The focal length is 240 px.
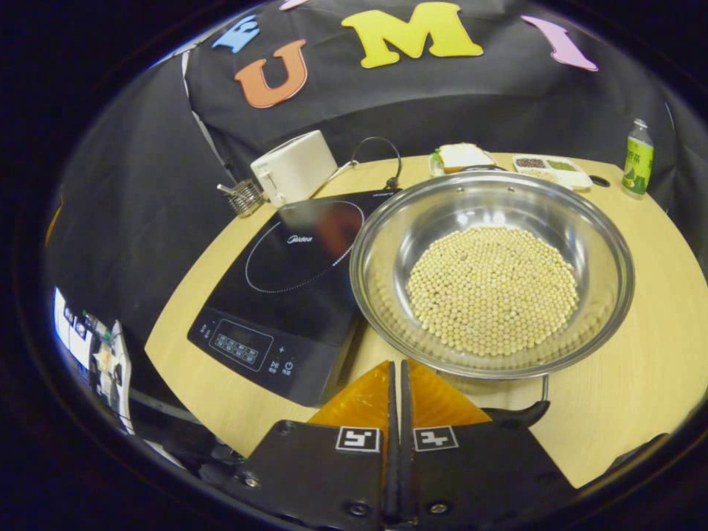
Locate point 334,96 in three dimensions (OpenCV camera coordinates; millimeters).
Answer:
(-92, -593, 559)

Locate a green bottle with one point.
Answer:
[637, 157]

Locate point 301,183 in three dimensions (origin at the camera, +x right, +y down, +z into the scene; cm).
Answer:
(-13.2, -22.1, 53.0)

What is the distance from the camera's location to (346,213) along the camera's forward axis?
0.36 meters

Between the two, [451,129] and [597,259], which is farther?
[451,129]

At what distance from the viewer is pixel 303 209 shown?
42.8cm

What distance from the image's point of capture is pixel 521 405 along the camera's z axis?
5.24 inches

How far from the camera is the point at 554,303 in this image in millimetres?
171

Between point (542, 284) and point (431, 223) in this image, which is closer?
point (542, 284)

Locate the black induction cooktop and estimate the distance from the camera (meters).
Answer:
(288,280), 0.291 meters

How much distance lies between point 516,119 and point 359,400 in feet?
2.55

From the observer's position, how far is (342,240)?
312mm

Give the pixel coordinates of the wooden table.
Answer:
(665, 295)

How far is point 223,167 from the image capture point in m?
0.78

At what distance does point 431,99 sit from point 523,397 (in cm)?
76.3

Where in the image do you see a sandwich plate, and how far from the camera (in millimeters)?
(462, 156), 420 millimeters

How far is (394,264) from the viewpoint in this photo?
10.55 inches

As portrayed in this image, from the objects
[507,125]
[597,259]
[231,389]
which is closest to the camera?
[597,259]

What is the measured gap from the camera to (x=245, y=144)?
2.483 feet

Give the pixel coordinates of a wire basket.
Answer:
[243,198]

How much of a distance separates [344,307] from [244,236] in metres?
0.45

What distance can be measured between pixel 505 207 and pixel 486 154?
0.887 feet

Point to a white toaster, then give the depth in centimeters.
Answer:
[293,168], 49.5 centimeters
